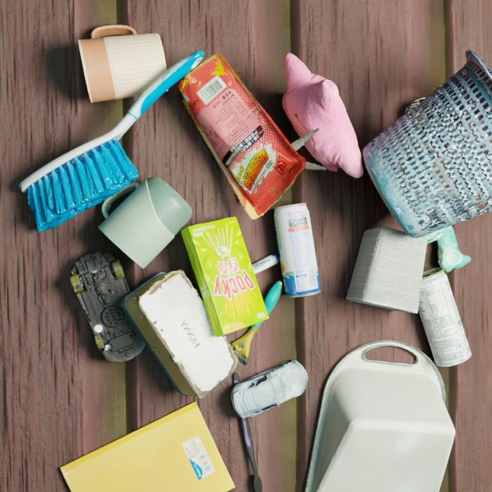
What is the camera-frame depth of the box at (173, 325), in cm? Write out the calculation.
Edge pixels: (148, 280), (216, 386)
Real span parallel to the image plane ≈ 17.4 cm
Span in pixels = √((216 - 148)² + (386 - 280)²) = 126 px
Focal length ≈ 630 px
Depth = focal length · real span / span in pixels = 630 · 17.4 / 126 = 87.0 cm
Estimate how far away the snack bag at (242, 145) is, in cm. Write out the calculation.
Edge pixels: (186, 75), (282, 195)
Real span parallel to the image plane ≈ 21.2 cm
Span in pixels = √((282 - 186)² + (195 - 75)²) = 154 px
Depth = focal length · real span / span in pixels = 630 · 21.2 / 154 = 86.7 cm
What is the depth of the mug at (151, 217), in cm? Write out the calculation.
Edge pixels: (171, 186), (115, 246)
Real span parallel to the image plane ≈ 11.2 cm
Span in pixels = √((171 - 115)² + (246 - 186)²) = 82 px
Depth = focal length · real span / span in pixels = 630 · 11.2 / 82 = 86.0 cm
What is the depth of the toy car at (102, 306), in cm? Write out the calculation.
Edge pixels: (89, 252), (126, 362)
Real span parallel to the image plane ≈ 16.0 cm
Span in pixels = √((126 - 89)² + (362 - 252)²) = 116 px
Depth = focal length · real span / span in pixels = 630 · 16.0 / 116 = 86.9 cm
